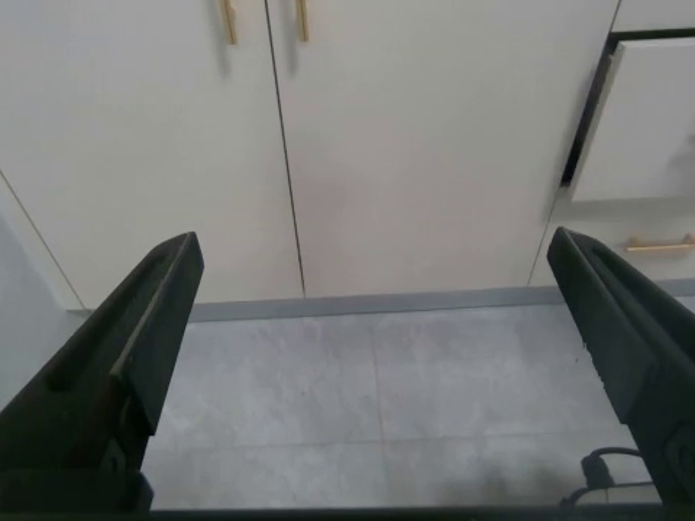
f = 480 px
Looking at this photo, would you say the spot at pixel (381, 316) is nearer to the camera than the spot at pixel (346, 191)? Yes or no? no
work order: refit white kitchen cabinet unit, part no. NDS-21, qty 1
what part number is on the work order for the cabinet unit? part no. NDS-21
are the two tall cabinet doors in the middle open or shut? the two cabinet doors are shut.
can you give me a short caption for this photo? a gripper's two dark jaws reach toward white cabinets above a grey tiled floor.
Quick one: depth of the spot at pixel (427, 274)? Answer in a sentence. I'd say 0.859 metres.
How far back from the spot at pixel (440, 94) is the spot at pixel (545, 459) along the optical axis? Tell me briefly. Roughly 0.149 metres farther from the camera.
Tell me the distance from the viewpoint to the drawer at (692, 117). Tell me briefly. 0.672 metres from the camera.
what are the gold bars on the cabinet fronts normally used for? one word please pulling
